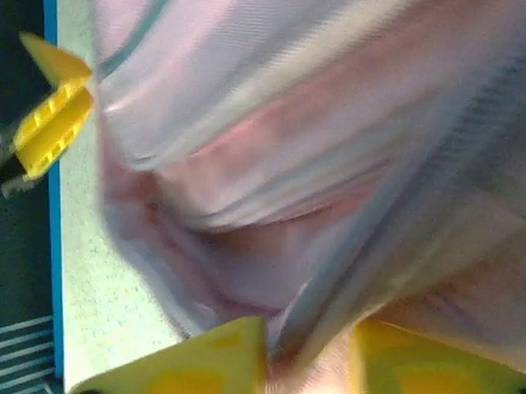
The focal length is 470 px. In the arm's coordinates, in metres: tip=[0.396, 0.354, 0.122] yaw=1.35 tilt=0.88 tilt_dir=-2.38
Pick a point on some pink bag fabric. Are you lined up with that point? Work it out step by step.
Pink bag fabric: pixel (394, 117)
Spot straight below the gripper: (307, 342)
Offset right in the image ≈ -0.007 m, ignoring height (the point only appears right of the landing spot because of the viewpoint)
Offset up in the image ≈ 0.048 m
Image right, in the arm's axes = (cos(yaw), sin(yaw)) = (cos(1.35), sin(1.35)) = (0.219, 0.976)
Image up, in the arm's axes = (-sin(yaw), cos(yaw)) = (-0.976, 0.219)
Move = offset right × image right + offset up × image up = -0.007 × (0.219, 0.976) + 0.048 × (-0.976, 0.219) = (-0.048, 0.004) m
New position = tip + move = (0.396, 0.354) + (-0.048, 0.004) = (0.348, 0.358) m
Distance to move = √((-0.048)² + 0.004²) = 0.048 m
Lined up (within 0.02 m)? 0.048 ≥ 0.02, so no
